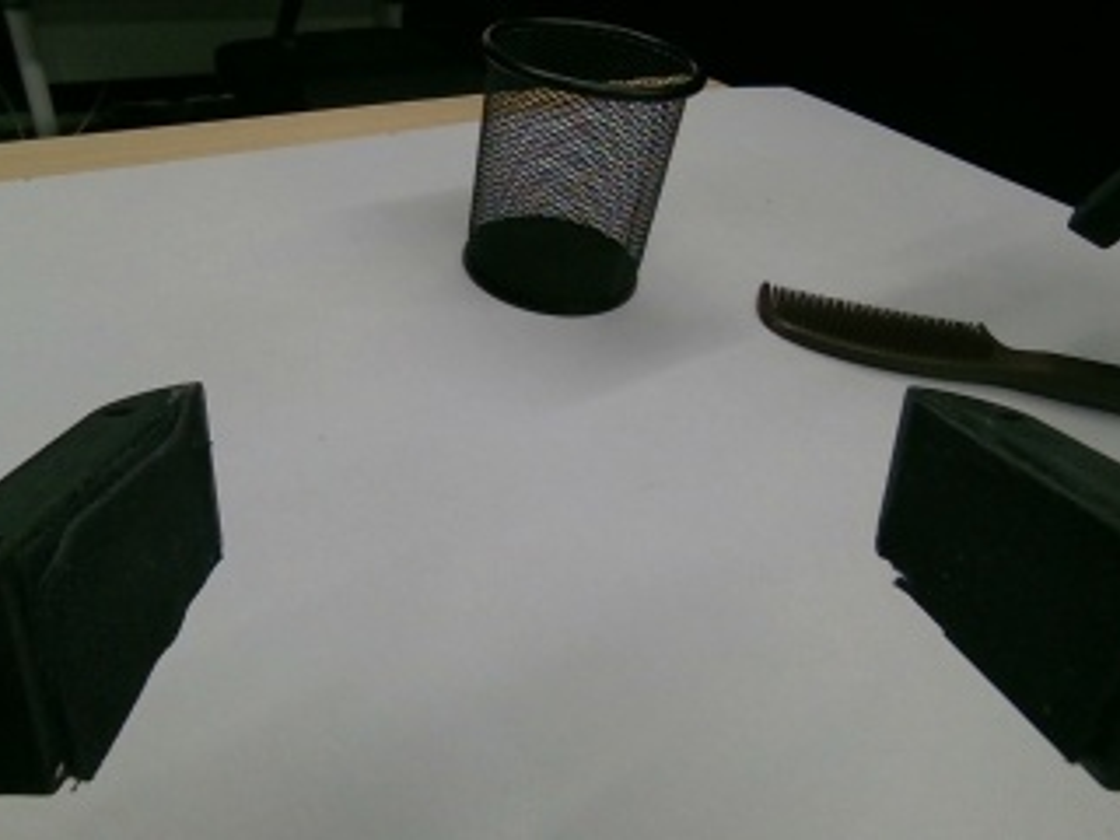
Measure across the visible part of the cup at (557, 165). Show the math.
True size ≈ 7.7 cm
Edges: (476, 158), (664, 176)
Size in pixels = √((664 - 476)² + (176 - 158)²) = 189 px
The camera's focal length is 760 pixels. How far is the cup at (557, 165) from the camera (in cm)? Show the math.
Distance = focal length × true size / size in pixels = 760 × 7.7 / 189 = 31.0 cm
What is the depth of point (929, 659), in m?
0.221
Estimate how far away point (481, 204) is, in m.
0.327
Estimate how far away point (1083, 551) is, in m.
0.071
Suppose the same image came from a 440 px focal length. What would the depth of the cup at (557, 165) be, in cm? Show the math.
Distance = focal length × true size / size in pixels = 440 × 7.7 / 189 = 17.9 cm
